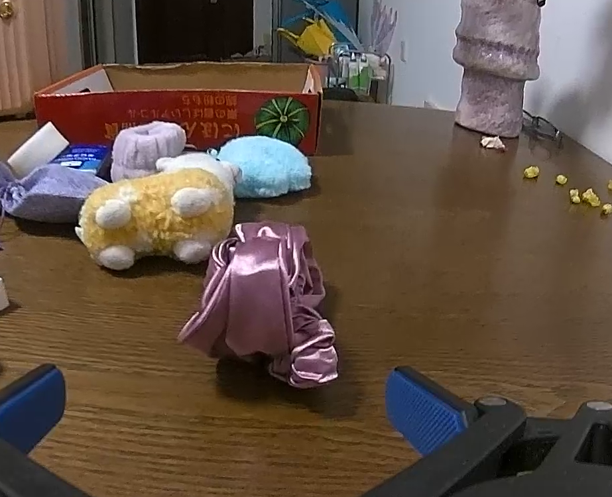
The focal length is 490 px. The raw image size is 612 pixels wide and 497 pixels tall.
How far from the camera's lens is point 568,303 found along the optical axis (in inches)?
12.47

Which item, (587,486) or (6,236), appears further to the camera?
(6,236)

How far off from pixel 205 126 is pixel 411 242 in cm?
26.3

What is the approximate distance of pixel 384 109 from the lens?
76.3 cm

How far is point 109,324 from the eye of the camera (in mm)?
261

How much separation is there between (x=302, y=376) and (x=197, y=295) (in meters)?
0.113

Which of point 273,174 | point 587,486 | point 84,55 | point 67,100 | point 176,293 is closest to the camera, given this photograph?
point 587,486

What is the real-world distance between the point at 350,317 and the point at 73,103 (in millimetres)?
401

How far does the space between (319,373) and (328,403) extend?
0.028 m

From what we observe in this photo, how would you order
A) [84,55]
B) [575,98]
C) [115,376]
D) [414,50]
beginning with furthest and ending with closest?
1. [84,55]
2. [414,50]
3. [575,98]
4. [115,376]

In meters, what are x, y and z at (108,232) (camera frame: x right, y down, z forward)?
(-0.123, -0.010, 0.292)

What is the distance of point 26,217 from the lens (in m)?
0.341

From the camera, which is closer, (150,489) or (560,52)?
(150,489)

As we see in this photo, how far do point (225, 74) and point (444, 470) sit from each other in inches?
27.69

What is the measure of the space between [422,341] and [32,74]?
0.664 metres

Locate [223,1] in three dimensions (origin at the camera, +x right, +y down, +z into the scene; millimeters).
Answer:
(-740, -2431, 4377)

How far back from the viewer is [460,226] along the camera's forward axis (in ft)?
1.333

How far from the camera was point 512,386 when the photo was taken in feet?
0.797

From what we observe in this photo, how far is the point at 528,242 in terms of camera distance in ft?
1.294

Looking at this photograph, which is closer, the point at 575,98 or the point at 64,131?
the point at 64,131

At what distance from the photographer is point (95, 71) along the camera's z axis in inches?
25.56

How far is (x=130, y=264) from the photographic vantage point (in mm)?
303

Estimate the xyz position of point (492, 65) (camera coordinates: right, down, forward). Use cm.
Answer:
(27.2, -25.6, 63.5)
